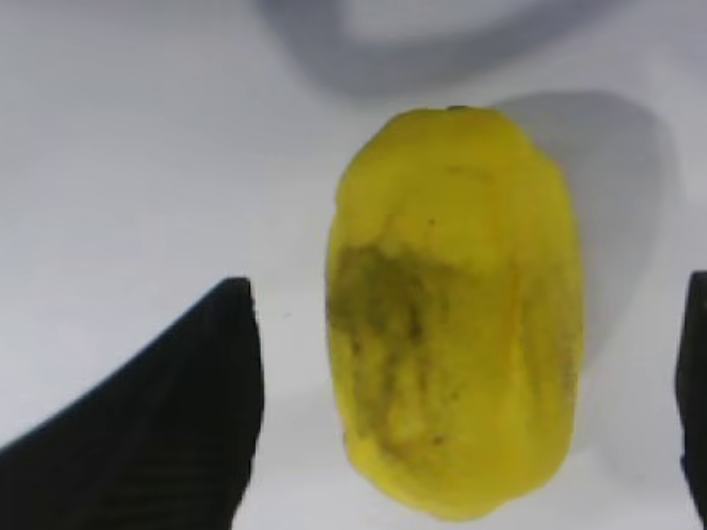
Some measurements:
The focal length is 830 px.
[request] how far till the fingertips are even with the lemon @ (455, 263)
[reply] Roughly 0.012 m
